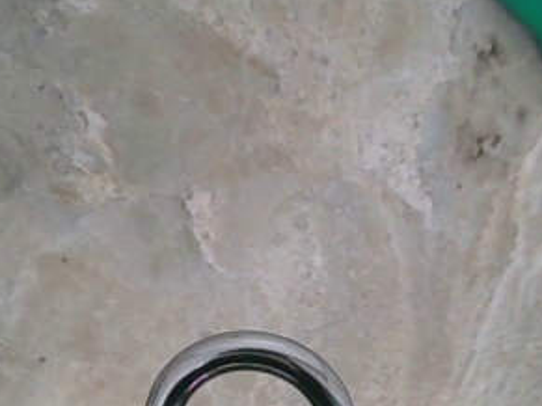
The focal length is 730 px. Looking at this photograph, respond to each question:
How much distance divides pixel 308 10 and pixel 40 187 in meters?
0.100

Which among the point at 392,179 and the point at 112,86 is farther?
the point at 392,179

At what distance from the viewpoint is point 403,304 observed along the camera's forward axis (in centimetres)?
24.4

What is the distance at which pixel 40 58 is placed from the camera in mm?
195

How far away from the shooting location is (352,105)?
9.41 inches

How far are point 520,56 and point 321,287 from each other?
4.59 inches

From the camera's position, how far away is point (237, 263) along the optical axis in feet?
0.714

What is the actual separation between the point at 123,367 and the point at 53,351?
0.020 meters

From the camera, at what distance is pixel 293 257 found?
0.226 m

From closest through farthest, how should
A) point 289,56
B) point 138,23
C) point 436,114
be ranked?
point 138,23 → point 289,56 → point 436,114

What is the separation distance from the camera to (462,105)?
259mm

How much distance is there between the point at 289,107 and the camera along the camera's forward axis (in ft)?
0.750

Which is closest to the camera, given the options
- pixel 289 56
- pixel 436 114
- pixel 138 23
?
pixel 138 23

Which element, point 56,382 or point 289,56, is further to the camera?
point 289,56

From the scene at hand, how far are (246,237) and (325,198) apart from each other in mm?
30

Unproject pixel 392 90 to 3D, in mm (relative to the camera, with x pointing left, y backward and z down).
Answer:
(-40, -246, -37)

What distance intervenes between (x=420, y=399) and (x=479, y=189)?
0.076 metres

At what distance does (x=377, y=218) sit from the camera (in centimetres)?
24.1

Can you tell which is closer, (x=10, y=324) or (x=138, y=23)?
(x=10, y=324)

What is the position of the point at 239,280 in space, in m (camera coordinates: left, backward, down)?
(0.009, -0.218, 0.023)

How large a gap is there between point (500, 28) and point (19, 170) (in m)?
0.175

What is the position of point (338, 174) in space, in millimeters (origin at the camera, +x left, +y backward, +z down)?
(-21, -235, -9)

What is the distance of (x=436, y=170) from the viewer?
9.96 inches
